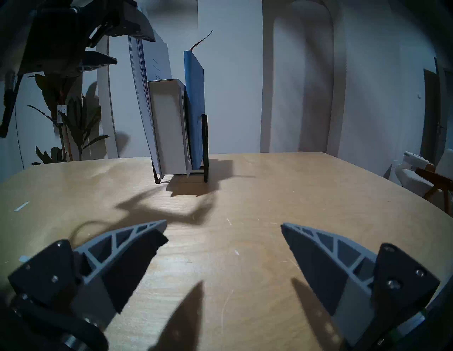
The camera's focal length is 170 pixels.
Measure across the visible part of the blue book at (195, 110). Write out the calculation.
True size ≈ 21.2 cm
Opposite edges: (193, 54), (199, 169)
Apparent size = sqrt((199 - 193)^2 + (169 - 54)^2) = 115 px
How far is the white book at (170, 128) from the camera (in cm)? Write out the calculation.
True size ≈ 14.5 cm
Opposite edges: (165, 79), (176, 174)
Apparent size = sqrt((176 - 165)^2 + (174 - 79)^2) = 96 px
Depth = focal length * true size / apparent size = 170 * 14.5 / 96 = 25.7 cm
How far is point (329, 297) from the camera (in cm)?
6.4
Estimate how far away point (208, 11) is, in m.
1.088
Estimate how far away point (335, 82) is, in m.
1.478
